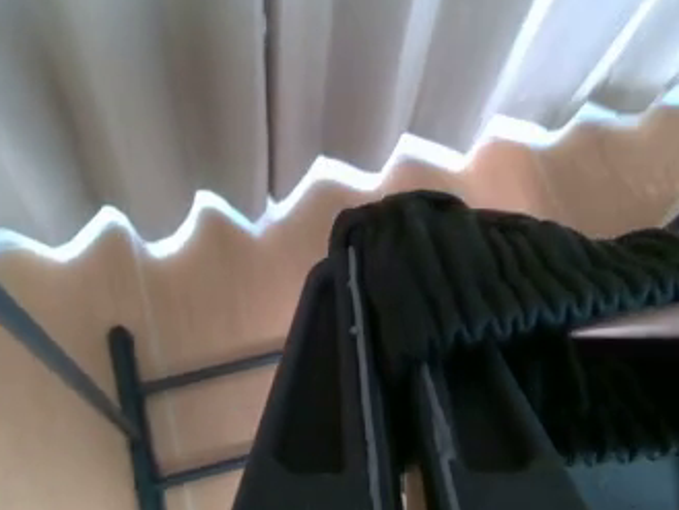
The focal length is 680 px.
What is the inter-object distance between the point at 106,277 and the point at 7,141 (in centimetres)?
36.0

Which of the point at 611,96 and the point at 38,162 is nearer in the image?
the point at 38,162

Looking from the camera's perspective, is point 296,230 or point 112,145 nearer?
point 112,145

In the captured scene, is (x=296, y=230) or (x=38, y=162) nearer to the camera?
(x=38, y=162)

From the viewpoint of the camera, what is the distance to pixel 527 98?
1197 millimetres

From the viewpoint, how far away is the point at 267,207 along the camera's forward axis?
121.9 cm

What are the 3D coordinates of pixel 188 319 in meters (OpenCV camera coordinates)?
(-0.266, 0.114, 1.177)

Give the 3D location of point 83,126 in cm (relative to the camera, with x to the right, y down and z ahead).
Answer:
(-35.3, -17.6, 92.9)

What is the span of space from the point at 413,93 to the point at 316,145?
0.596 ft

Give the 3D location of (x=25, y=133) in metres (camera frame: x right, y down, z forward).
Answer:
(-0.420, -0.163, 0.900)

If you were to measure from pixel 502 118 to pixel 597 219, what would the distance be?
28.2 centimetres

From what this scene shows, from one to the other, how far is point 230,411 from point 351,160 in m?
0.490

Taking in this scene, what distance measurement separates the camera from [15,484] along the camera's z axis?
3.444 ft

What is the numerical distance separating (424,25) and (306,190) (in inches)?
16.69

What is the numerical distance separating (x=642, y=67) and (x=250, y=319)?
0.813m

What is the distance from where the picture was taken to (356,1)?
87.4 centimetres

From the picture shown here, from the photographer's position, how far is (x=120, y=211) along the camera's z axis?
114.2cm

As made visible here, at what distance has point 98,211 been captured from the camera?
1.146 metres

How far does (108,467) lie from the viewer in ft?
3.518

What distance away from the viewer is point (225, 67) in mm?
903

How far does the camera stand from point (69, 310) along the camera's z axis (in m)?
1.170
